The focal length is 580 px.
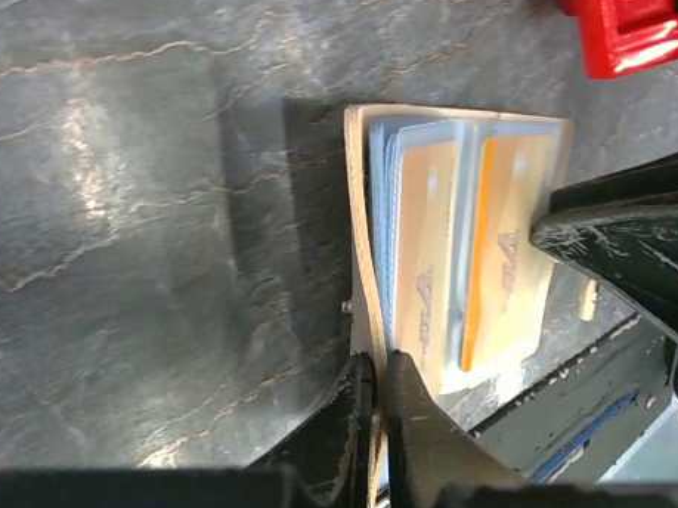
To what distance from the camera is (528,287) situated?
0.233 meters

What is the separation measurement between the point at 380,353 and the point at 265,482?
0.343 feet

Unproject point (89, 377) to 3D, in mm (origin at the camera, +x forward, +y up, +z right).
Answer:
(133, -28, -56)

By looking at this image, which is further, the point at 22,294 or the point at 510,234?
the point at 510,234

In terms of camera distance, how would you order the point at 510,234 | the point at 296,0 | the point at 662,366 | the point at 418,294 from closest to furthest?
the point at 296,0
the point at 418,294
the point at 510,234
the point at 662,366

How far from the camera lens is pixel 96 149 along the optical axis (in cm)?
12.3

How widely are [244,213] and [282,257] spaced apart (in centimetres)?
1.8

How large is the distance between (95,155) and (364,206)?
0.210ft

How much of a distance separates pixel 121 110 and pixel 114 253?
0.030 m

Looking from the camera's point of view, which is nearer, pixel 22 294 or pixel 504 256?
pixel 22 294

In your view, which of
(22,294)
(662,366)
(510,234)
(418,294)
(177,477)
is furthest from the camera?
(662,366)

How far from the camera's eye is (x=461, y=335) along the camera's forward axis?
21.3cm

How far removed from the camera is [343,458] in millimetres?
79

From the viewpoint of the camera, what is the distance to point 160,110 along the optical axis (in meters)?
0.129

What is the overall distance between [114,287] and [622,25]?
16.6cm

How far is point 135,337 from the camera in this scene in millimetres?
137

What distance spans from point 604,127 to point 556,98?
49 mm

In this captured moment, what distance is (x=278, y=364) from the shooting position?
6.59 inches

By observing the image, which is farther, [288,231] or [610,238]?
[610,238]

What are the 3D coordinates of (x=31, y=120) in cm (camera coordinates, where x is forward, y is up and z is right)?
(11.4, 2.5, -5.7)

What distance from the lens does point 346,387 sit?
0.372ft

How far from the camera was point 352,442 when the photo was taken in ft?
0.286

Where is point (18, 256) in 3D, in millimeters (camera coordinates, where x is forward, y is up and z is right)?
(118, -1, -62)
